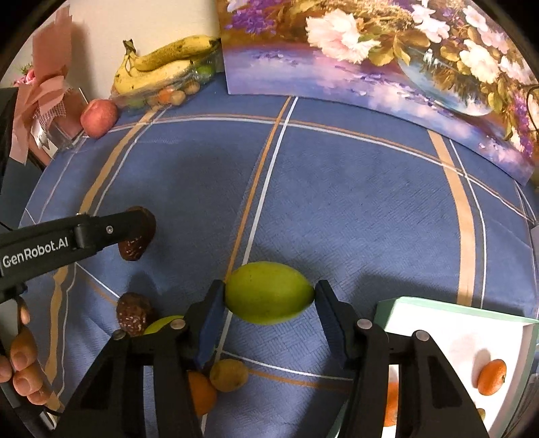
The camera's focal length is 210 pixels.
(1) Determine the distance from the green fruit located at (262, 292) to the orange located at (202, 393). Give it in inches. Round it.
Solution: ~3 inches
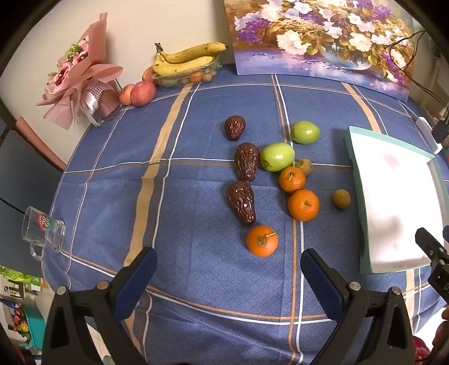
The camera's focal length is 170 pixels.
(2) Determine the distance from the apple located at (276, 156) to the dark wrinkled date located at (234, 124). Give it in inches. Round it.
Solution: ~4 inches
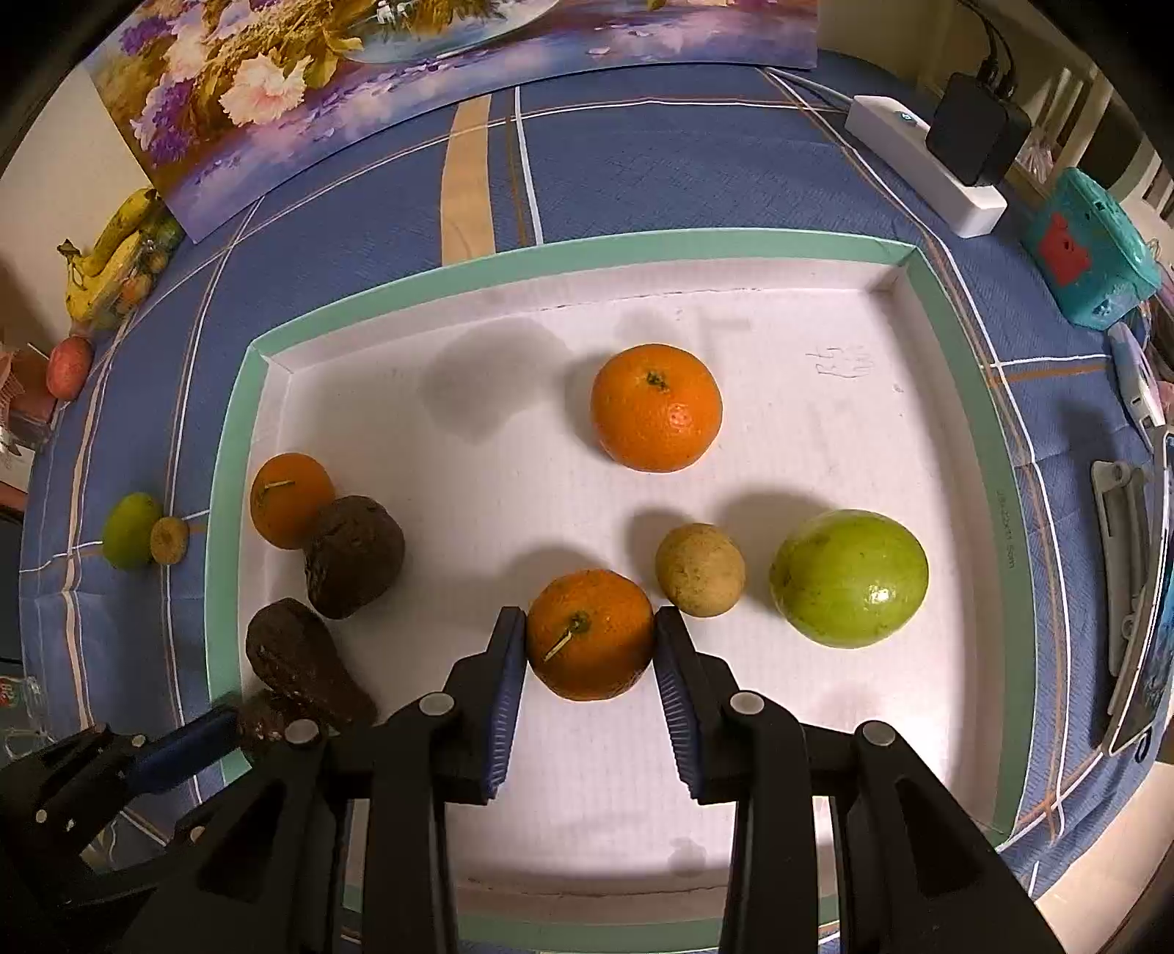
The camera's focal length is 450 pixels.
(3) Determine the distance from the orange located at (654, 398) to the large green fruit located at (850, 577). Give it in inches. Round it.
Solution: ~3 inches
